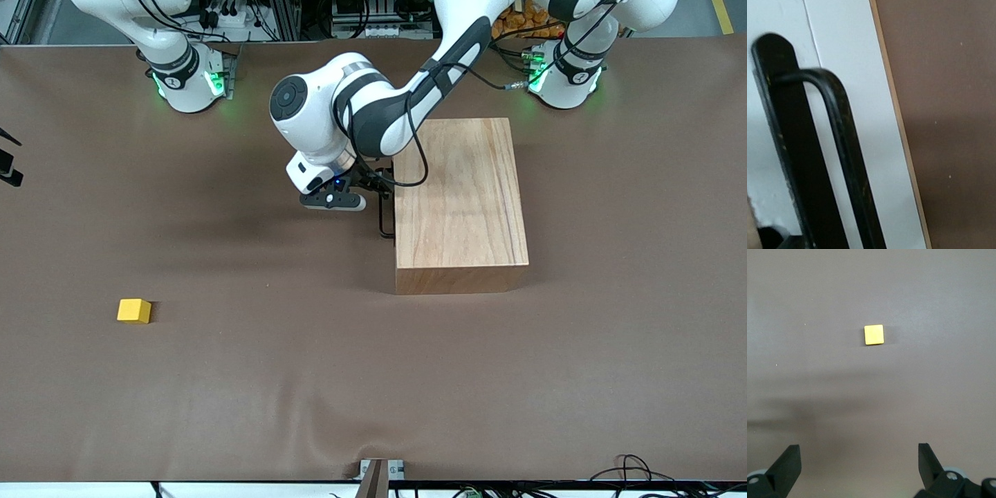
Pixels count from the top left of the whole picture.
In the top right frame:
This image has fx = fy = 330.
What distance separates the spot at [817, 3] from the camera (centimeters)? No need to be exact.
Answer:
Around 23 centimeters.
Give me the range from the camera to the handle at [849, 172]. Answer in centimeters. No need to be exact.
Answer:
Approximately 17 centimeters.
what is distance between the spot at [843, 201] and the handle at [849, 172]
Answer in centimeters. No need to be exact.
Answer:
4 centimeters or so.
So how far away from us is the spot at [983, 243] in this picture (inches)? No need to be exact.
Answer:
12 inches.
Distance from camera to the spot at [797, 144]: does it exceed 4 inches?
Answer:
yep
